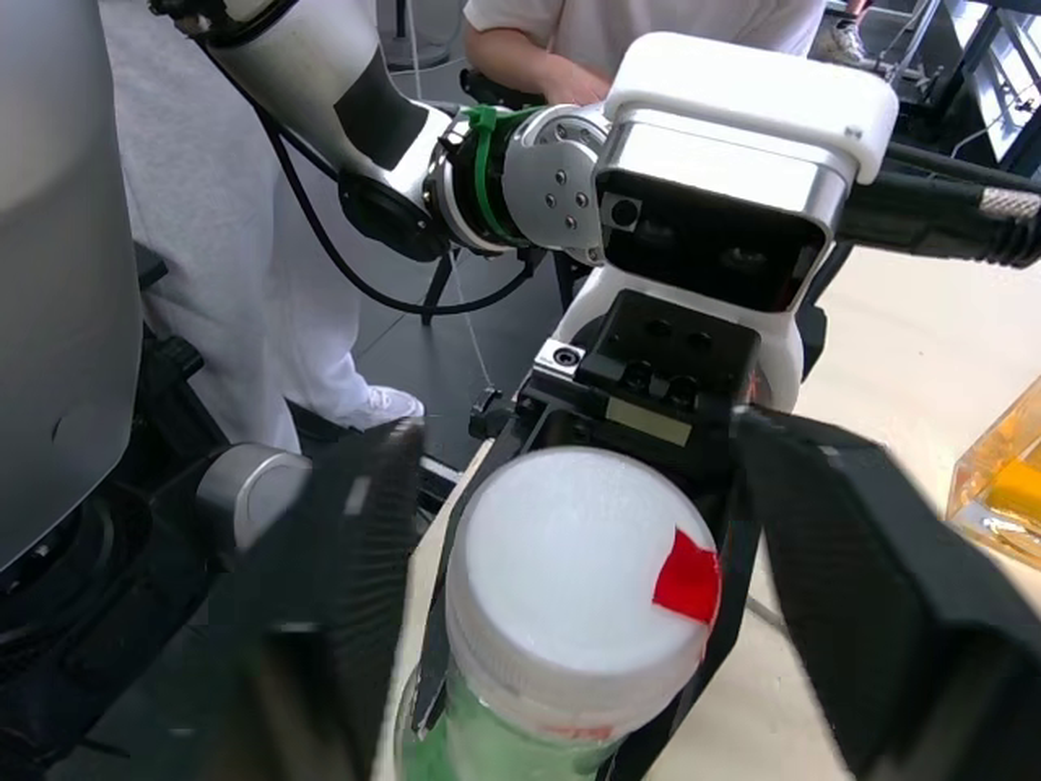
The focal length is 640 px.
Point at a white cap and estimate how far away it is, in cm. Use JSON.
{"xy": [561, 638], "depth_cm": 8.3}
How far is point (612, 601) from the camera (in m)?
0.09
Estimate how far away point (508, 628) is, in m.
0.08
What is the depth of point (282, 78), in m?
0.28
